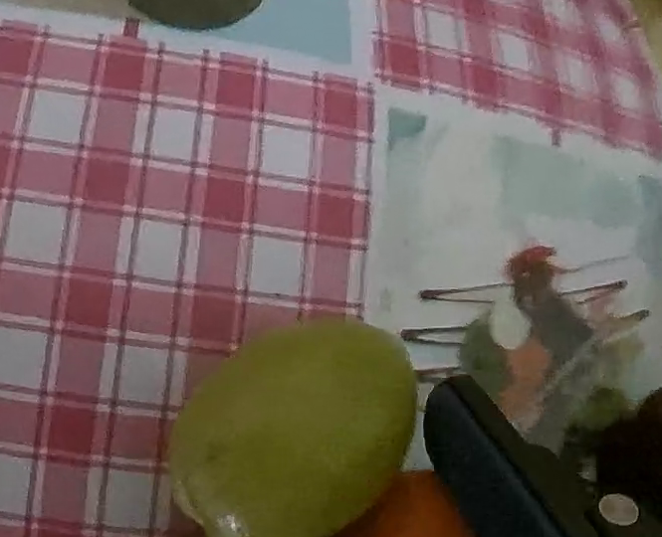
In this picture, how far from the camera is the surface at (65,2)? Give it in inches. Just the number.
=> 4.8
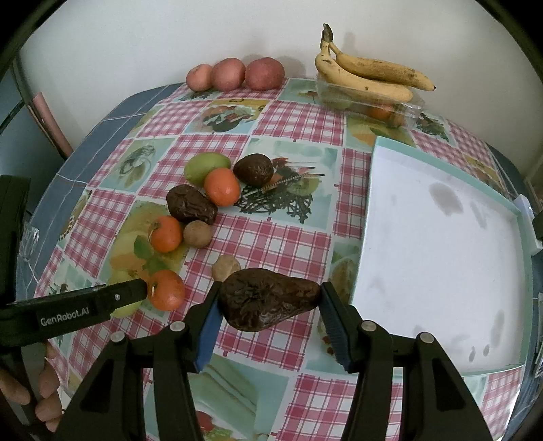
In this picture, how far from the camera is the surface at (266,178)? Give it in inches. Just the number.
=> 8.1
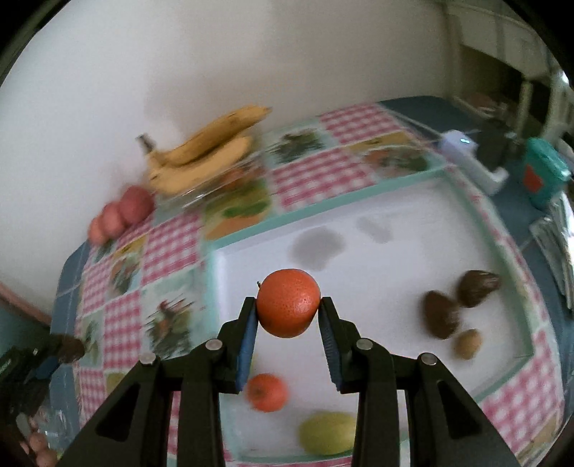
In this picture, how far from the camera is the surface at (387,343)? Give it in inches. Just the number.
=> 6.4
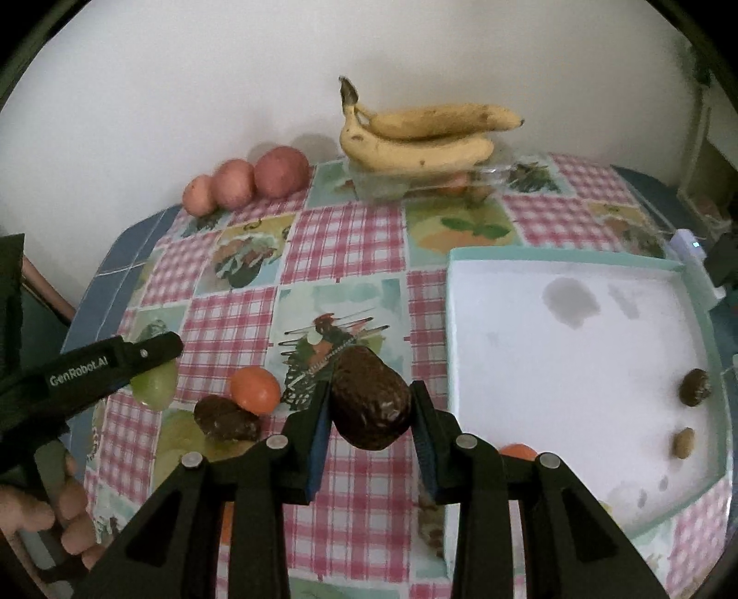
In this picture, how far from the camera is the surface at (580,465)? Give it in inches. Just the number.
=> 5.3
